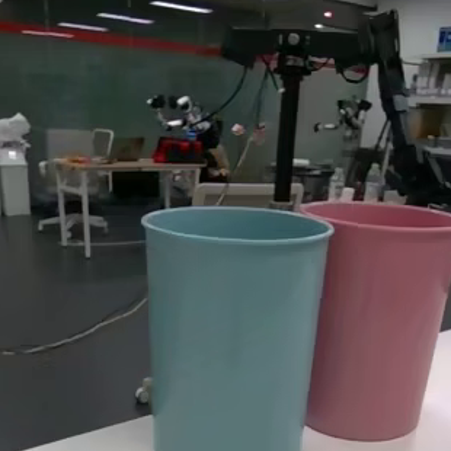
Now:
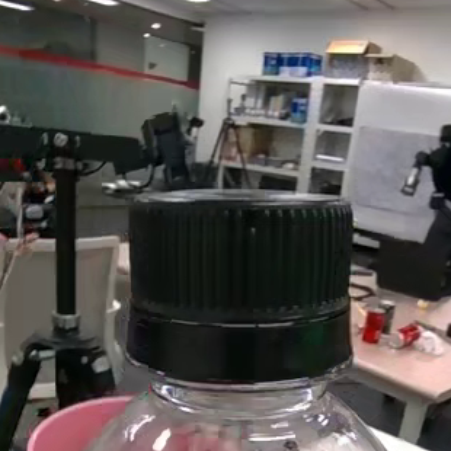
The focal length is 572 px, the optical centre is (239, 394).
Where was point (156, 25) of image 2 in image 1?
[328, 13]
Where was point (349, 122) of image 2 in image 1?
out of view
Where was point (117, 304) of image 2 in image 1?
hidden
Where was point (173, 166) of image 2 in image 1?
[387, 61]
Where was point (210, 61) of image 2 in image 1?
hidden
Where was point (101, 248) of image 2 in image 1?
hidden
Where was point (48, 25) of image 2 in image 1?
[228, 21]
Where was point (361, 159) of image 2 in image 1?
out of view
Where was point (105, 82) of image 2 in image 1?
hidden
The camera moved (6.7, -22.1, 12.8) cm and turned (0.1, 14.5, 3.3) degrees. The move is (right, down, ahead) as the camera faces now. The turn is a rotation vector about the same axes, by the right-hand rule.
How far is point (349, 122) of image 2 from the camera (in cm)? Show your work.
Match in image 1: out of view, so can't triangulate
Estimated depth ~ 671.9 cm
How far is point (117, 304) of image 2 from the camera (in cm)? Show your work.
Match in image 1: hidden, so can't triangulate
Estimated depth ~ 215.8 cm
